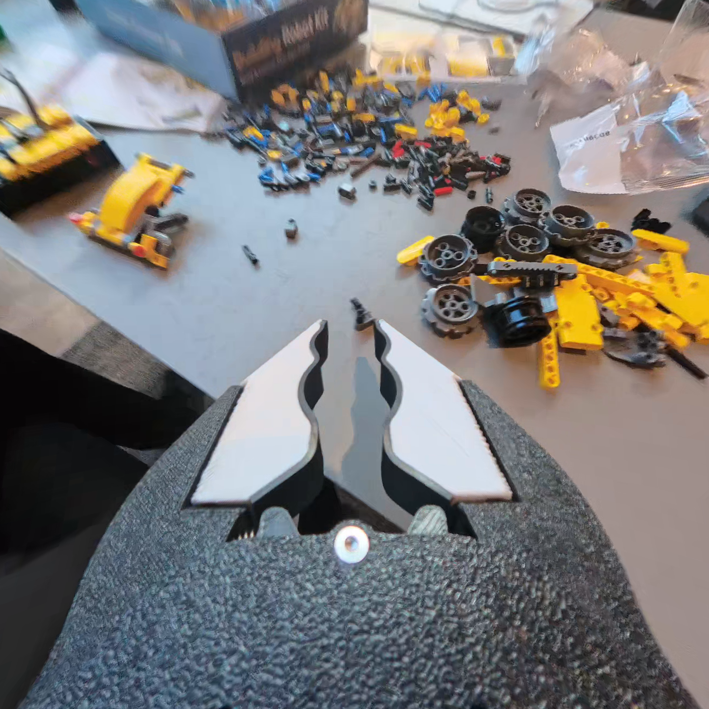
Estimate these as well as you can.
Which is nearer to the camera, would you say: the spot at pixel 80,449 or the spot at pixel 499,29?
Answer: spot at pixel 80,449
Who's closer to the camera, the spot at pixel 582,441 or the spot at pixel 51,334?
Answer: spot at pixel 582,441
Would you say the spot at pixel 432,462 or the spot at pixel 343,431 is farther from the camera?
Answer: spot at pixel 343,431
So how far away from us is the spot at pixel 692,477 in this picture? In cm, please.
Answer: 16.2
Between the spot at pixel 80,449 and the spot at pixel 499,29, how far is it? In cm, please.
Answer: 72.6
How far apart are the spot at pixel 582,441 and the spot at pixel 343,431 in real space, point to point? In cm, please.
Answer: 13.7
